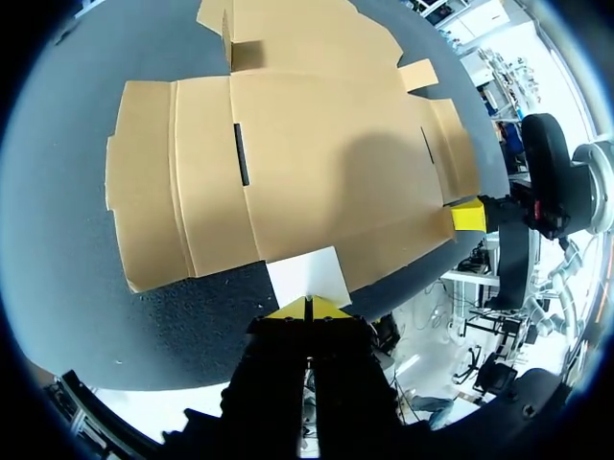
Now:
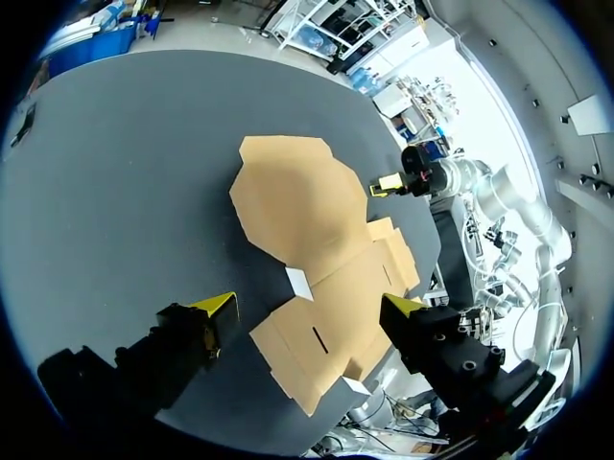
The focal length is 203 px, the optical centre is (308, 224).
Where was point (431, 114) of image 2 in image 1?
[513, 95]
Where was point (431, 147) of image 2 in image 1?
[510, 128]
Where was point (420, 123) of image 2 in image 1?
[502, 101]
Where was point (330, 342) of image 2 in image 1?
[260, 168]
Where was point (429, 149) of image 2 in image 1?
[509, 130]
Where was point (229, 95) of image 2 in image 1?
out of view
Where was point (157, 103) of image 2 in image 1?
out of view
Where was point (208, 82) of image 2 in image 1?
out of view
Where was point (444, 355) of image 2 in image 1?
on the gripper
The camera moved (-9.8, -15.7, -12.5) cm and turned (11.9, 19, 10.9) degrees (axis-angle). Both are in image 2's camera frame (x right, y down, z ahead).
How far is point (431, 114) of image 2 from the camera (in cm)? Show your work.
Match in image 1: (513, 95)
Lens distortion: too large to triangulate
Estimated depth ~ 343.2 cm
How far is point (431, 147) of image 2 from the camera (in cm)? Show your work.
Match in image 1: (510, 128)
Lens distortion: too large to triangulate
Estimated depth ~ 343.1 cm
